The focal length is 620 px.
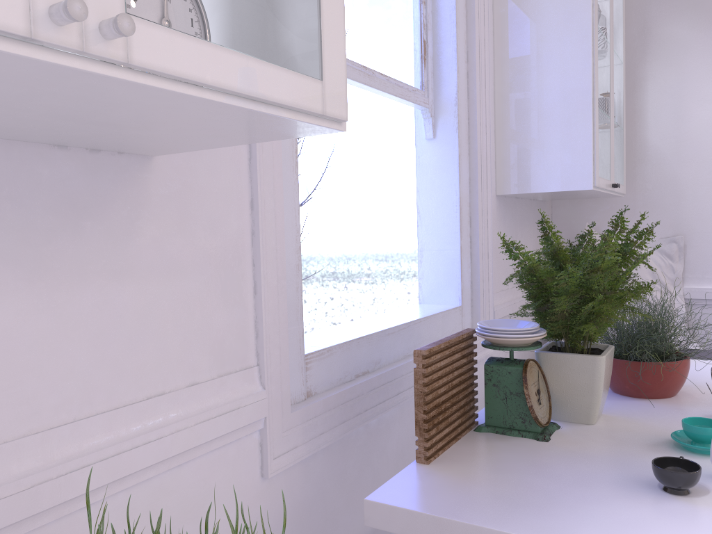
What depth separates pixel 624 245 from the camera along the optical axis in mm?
1516

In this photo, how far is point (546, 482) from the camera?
1.15 meters

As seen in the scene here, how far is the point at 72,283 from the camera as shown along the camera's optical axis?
920 mm

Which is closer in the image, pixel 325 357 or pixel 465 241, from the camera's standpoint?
pixel 325 357

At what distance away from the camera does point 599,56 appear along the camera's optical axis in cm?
245

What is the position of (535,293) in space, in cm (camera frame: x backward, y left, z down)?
(-149, -44, 6)

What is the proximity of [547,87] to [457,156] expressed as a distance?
0.49m

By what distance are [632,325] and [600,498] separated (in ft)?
2.51

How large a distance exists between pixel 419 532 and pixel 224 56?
82 cm

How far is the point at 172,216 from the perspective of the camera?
42.7 inches

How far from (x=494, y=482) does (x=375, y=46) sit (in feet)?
4.64

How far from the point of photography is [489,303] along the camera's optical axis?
2495mm

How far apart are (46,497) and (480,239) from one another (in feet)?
6.13

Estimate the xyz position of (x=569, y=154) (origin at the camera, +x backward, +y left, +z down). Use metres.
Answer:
(-2.42, -0.84, -0.44)

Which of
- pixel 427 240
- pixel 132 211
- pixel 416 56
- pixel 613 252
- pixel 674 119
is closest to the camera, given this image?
pixel 132 211

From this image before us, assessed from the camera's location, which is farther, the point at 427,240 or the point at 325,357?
the point at 427,240

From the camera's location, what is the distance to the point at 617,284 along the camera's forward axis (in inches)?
55.0

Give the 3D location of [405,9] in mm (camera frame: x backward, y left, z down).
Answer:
(-2187, -176, -914)

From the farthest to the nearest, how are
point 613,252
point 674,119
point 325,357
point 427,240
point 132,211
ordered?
point 674,119, point 427,240, point 325,357, point 613,252, point 132,211

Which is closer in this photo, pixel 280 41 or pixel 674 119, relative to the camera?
pixel 280 41

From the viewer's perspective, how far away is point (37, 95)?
1.93ft

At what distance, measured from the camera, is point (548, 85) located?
2.44 metres

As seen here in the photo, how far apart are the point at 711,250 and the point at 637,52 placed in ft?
3.47
